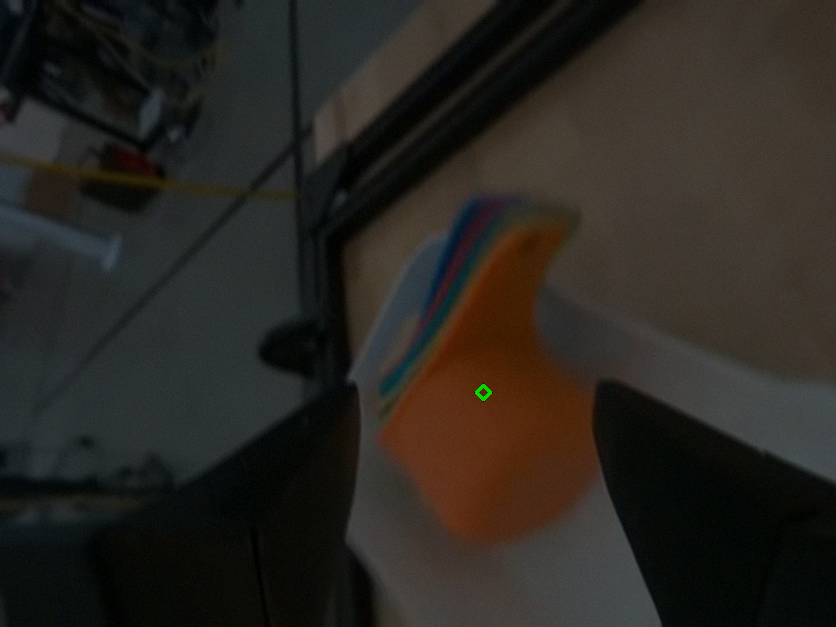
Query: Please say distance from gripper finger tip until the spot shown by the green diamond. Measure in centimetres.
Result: 10.6 cm
